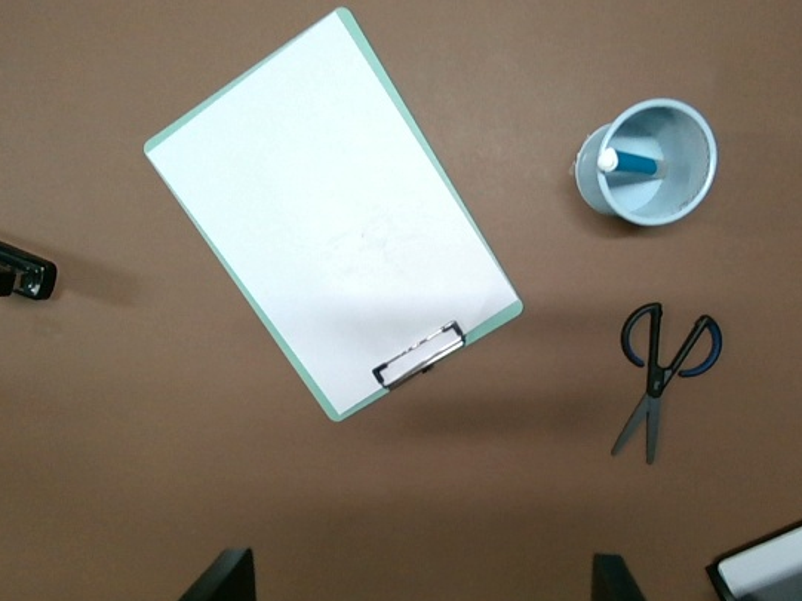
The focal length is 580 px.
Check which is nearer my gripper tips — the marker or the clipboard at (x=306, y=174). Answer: The marker.
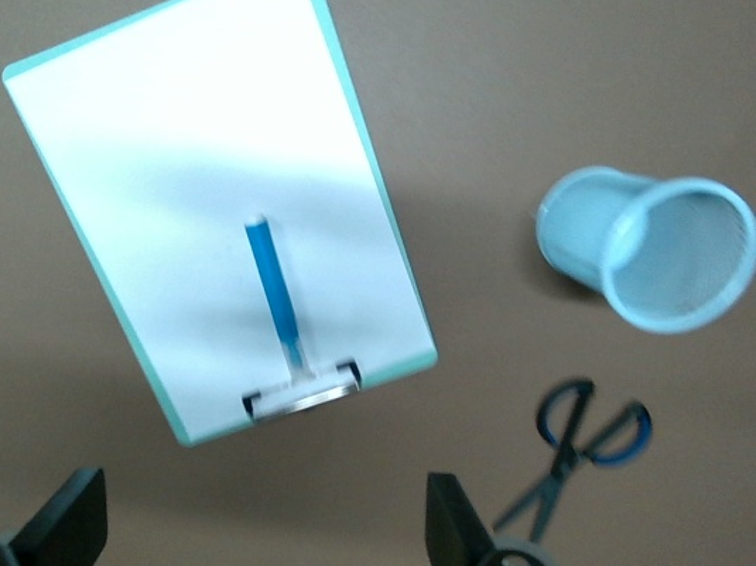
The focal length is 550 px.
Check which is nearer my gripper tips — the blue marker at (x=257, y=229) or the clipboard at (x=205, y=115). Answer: The blue marker.
